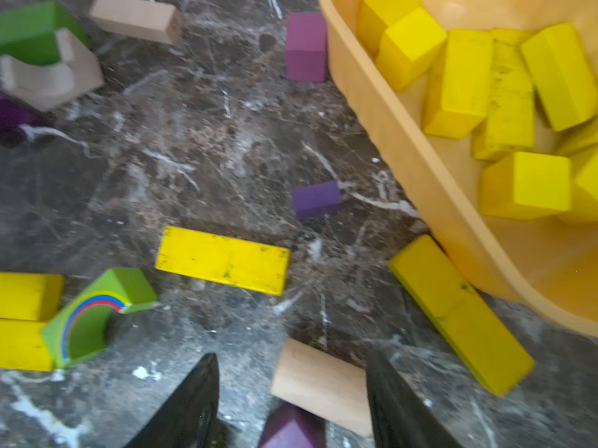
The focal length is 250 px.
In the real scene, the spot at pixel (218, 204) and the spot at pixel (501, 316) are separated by twenty-one centimetres, point to point.
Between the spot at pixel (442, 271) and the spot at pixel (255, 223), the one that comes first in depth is the spot at pixel (442, 271).
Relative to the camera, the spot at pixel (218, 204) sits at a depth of nineteen centimetres.
